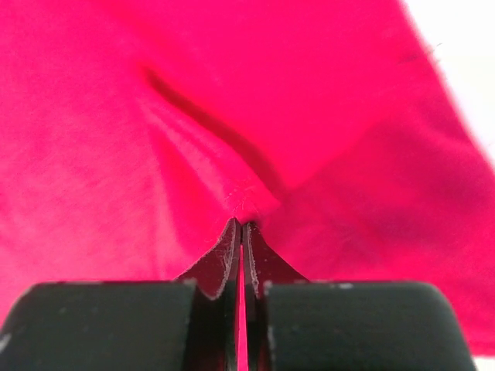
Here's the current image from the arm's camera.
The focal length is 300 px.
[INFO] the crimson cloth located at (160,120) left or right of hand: Left
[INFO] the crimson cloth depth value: 6 inches
